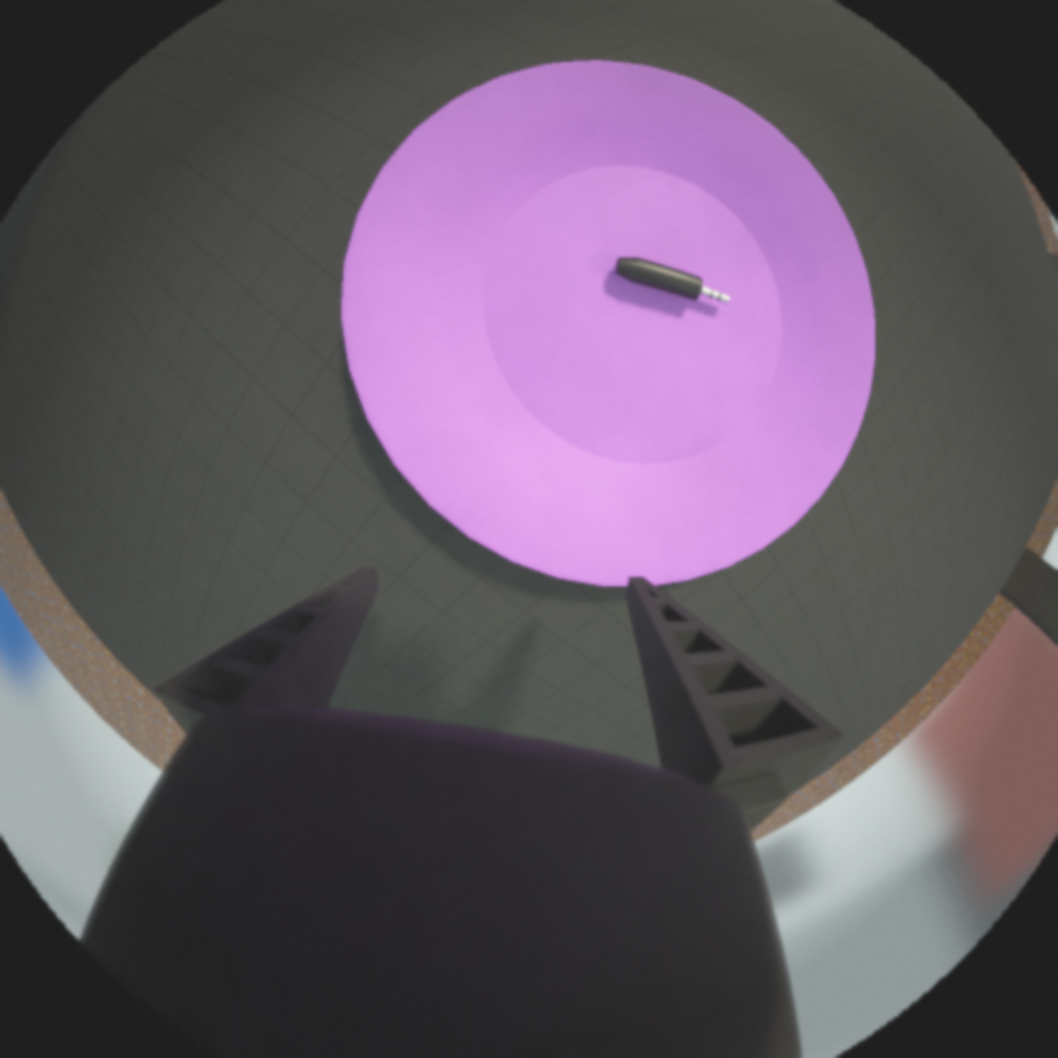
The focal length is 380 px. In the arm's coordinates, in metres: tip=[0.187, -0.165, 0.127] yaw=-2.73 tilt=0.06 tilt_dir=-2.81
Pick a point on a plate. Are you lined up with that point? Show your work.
Plate: at (588, 359)
Going straight down, the gripper lands at: (502, 532)
Gap right in the picture: about 0.031 m
Gap up in the picture: about 0.063 m
Picture right, in the arm's axes = (cos(yaw), sin(yaw)) = (cos(-2.73), sin(-2.73)) = (-0.916, -0.400)
Picture up, in the arm's axes = (-sin(yaw), cos(yaw)) = (0.400, -0.916)
Move = gap right * picture right + gap up * picture up = 0.031 * (-0.916, -0.400) + 0.063 * (0.400, -0.916) = (-0.003, -0.070) m
Goal = tip + move = (0.187, -0.165) + (-0.003, -0.070) = (0.184, -0.235) m
Distance to move = sqrt((-0.003)^2 + (-0.070)^2) = 0.070 m
Lined up (within 0.02 m)? 0.070 >= 0.02, so no
